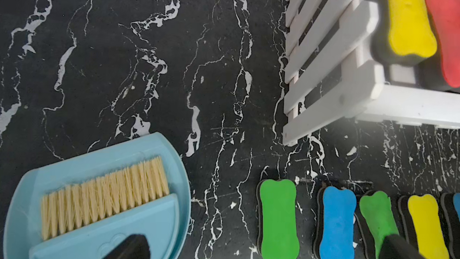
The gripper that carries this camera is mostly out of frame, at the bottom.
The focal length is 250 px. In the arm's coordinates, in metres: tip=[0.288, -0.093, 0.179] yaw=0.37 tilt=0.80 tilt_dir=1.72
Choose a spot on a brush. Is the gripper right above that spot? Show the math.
Brush: pixel (93, 199)
Going straight down, the gripper lands at: (230, 212)
Gap right in the picture ≈ -0.127 m
Gap up in the picture ≈ 0.014 m
Picture right, in the arm's axes = (cos(yaw), sin(yaw)) = (cos(0.37), sin(0.37)) = (0.932, 0.362)
Picture up, in the arm's axes = (-sin(yaw), cos(yaw)) = (-0.362, 0.932)
Move = gap right × picture right + gap up × picture up = -0.127 × (0.932, 0.362) + 0.014 × (-0.362, 0.932) = (-0.123, -0.033) m
Target = tip + move = (0.288, -0.093) + (-0.123, -0.033) = (0.165, -0.126) m
Length of the move = √((-0.123)² + (-0.033)²) = 0.127 m
Lined up (within 0.02 m)? 0.127 ≥ 0.02, so no
